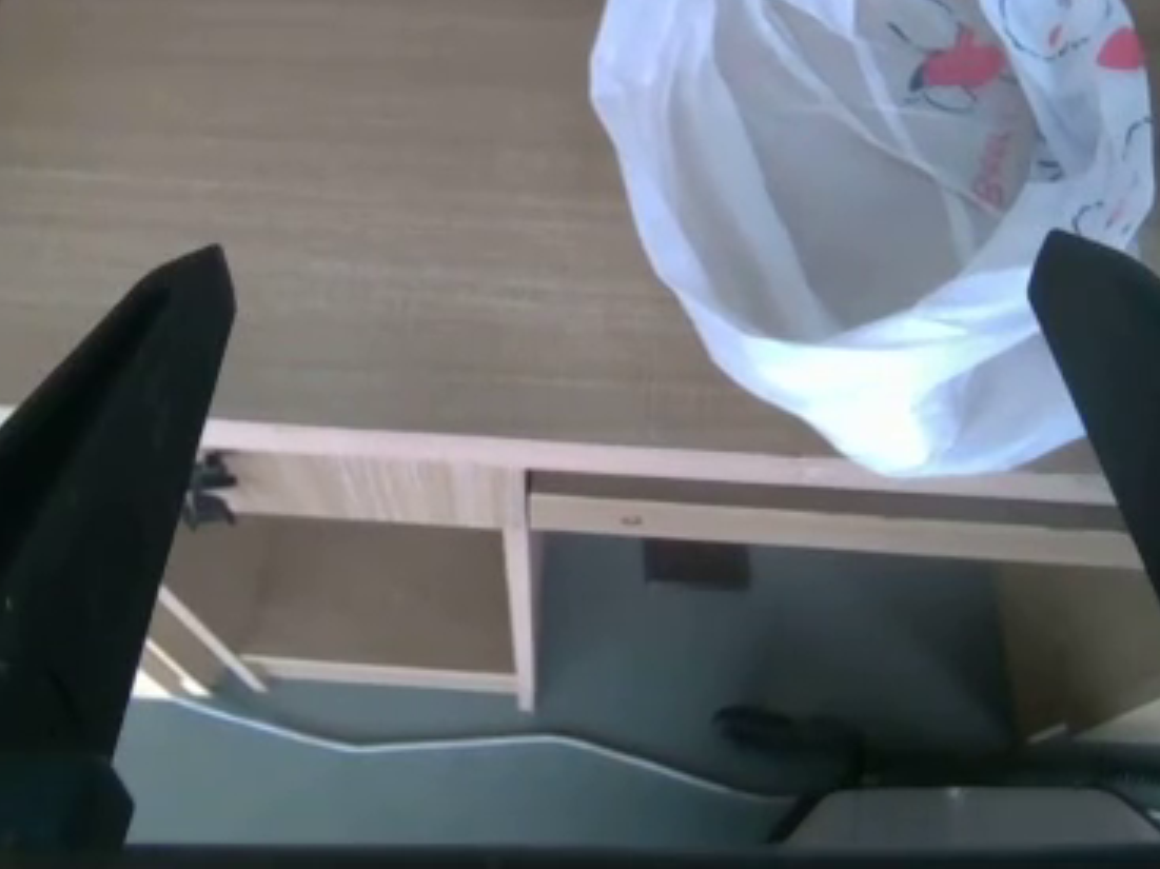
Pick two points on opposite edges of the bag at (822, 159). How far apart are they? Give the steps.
Actual size ≈ 23.9 cm
Endpoints: (639, 223), (1140, 49)
Apparent size = √((1140 − 639)² + (223 − 49)²) = 530 px
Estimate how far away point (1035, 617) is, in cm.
102.8
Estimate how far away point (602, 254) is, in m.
0.491
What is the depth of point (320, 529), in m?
1.033
